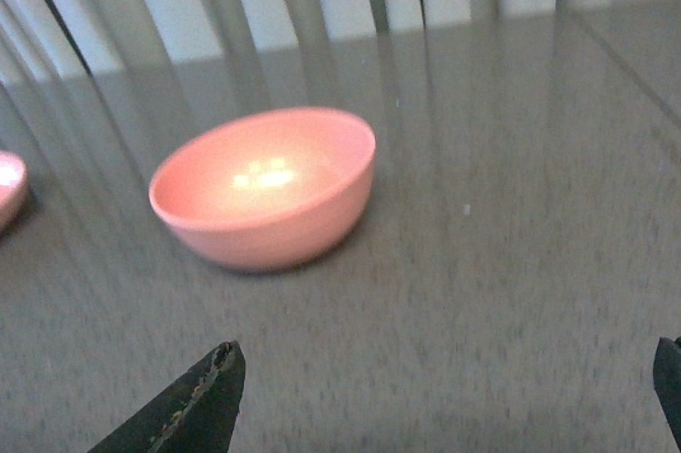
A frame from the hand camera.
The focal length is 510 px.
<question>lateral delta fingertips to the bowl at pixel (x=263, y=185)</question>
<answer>10.2cm to the left</answer>
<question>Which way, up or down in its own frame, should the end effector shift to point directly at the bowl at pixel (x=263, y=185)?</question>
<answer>down</answer>
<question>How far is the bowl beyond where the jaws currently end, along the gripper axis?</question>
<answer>about 26.0cm</answer>
